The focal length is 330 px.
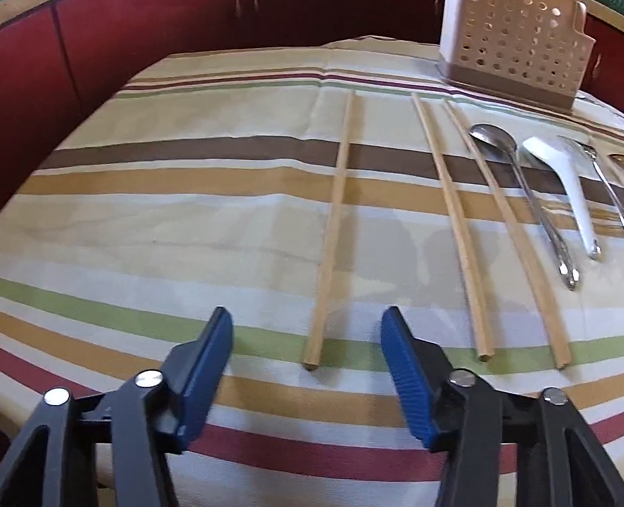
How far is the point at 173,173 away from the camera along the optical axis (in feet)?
0.644

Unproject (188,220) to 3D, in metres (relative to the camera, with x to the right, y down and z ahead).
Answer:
(-0.066, -0.017, 0.168)

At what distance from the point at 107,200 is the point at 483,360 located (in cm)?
22.5

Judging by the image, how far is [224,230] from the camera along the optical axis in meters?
0.164

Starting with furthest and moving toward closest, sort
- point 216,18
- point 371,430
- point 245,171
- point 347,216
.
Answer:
point 216,18
point 245,171
point 347,216
point 371,430

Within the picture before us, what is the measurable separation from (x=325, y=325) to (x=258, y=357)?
0.029 metres

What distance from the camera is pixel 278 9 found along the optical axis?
2.147 feet

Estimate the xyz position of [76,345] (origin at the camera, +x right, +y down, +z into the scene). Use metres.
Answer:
(-0.107, 0.044, 0.119)

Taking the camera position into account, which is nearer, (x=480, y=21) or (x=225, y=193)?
(x=225, y=193)

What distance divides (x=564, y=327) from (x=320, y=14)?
0.975 m

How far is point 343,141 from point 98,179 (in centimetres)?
17.7

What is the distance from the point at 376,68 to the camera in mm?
318

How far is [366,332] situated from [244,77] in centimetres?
28.7

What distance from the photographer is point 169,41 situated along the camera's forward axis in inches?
19.62

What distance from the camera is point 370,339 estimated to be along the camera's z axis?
0.417 ft

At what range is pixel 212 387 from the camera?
89 mm

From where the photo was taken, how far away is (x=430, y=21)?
2.250 feet

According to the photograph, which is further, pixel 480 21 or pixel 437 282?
pixel 480 21

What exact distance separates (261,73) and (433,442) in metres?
0.345

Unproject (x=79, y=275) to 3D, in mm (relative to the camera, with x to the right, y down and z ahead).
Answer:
(-123, 14, 144)

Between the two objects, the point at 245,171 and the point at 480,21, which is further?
the point at 480,21

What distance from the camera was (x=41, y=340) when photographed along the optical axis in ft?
0.388

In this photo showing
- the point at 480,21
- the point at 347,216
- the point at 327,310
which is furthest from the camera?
the point at 480,21
